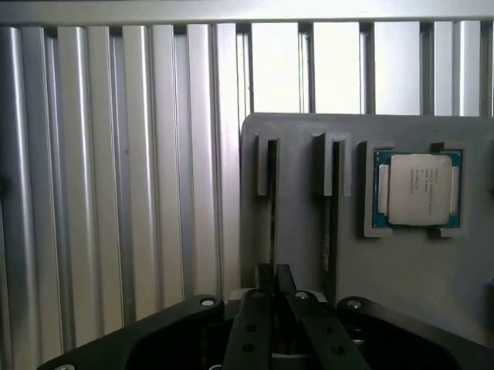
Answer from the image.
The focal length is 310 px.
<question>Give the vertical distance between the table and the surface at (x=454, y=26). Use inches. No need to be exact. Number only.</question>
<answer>0</answer>
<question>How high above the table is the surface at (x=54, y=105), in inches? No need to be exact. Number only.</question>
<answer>0</answer>
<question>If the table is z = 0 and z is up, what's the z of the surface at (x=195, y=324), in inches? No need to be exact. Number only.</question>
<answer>4</answer>
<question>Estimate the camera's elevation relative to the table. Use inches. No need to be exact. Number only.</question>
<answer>8</answer>
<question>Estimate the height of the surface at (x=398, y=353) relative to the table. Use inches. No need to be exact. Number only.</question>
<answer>4</answer>
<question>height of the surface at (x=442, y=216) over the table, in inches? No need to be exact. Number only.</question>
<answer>1</answer>
